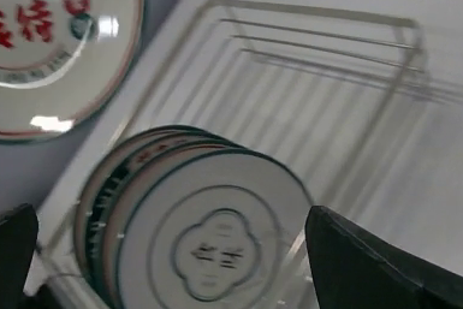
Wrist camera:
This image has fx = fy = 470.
1. how far to the plate located at [207, 226] from the fingertips
In cm, please.
Roughly 27.4cm.
